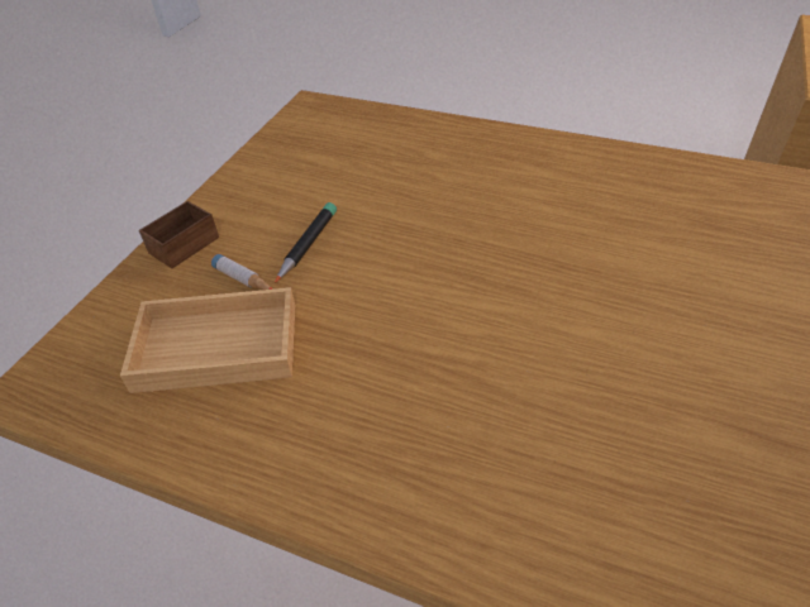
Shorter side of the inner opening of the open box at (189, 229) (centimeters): 4 centimeters
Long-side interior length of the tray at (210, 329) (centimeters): 14 centimeters
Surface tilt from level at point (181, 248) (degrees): 90°
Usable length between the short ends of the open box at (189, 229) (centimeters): 6 centimeters
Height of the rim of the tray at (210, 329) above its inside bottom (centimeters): 2 centimeters
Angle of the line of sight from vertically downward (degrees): 45°
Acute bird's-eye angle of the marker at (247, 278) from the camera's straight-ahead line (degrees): 51°
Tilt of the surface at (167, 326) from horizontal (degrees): 0°
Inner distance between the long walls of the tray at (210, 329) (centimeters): 9 centimeters
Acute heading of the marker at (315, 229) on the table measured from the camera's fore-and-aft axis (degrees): 24°
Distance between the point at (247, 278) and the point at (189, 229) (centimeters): 10 centimeters
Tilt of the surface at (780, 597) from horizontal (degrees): 0°
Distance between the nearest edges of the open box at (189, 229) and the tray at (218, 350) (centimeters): 8 centimeters
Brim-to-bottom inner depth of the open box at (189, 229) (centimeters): 3 centimeters
